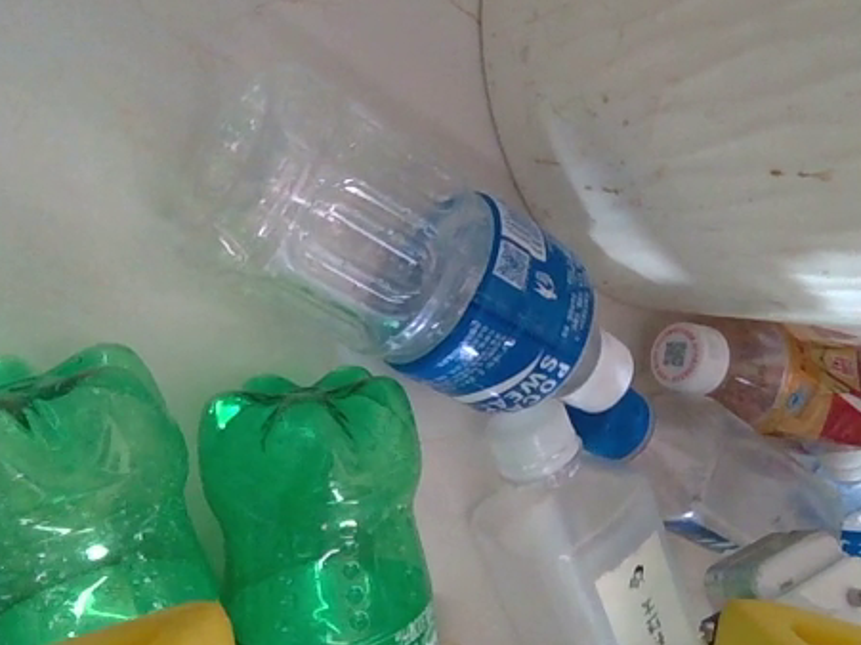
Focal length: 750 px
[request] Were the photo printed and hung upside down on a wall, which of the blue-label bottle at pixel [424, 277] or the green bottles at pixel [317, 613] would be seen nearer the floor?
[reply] the blue-label bottle
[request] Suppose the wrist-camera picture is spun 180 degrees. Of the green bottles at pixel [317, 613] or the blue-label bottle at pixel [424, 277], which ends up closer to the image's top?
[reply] the green bottles
